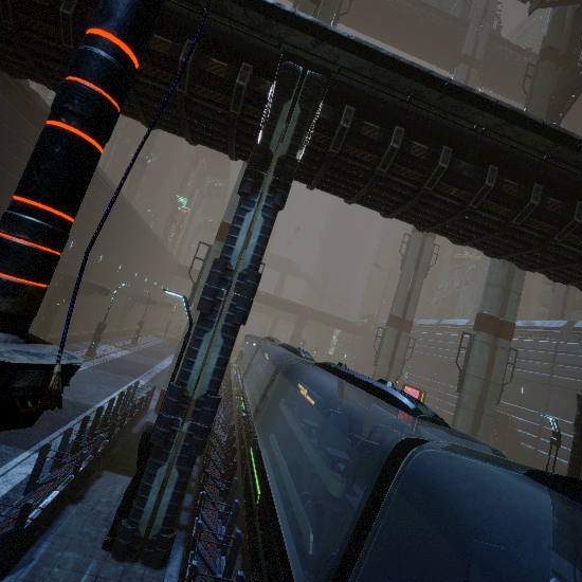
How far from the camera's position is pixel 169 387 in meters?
7.47

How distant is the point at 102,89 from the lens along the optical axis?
1.62 meters

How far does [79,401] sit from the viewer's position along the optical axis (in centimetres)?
1470

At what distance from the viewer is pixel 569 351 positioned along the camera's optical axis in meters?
27.7

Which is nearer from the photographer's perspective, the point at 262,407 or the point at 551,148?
the point at 551,148

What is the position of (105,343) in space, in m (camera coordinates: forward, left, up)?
(30.05, 16.83, -4.73)

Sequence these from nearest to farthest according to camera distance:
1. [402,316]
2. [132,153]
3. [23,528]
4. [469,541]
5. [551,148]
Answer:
[469,541], [23,528], [551,148], [402,316], [132,153]

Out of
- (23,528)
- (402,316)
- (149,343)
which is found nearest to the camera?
(23,528)

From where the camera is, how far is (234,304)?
25.6ft

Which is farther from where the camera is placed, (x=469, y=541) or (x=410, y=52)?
(x=410, y=52)

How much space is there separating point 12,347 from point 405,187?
941 cm

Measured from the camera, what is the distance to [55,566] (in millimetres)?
6317

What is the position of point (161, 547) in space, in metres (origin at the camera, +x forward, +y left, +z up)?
(7.08, 2.74, -5.41)

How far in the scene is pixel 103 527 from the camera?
25.4 feet

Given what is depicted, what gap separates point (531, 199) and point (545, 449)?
2684cm

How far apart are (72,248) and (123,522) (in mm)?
24261

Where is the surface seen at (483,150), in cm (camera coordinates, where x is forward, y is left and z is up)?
(878, -487, 357)

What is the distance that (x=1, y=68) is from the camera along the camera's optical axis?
8.98 meters

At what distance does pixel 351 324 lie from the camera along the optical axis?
65314 millimetres

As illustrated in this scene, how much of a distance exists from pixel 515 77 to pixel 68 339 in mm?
53279

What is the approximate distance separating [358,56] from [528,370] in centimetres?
3262

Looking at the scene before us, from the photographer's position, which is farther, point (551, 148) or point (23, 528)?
point (551, 148)

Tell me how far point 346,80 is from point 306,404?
8.18 meters
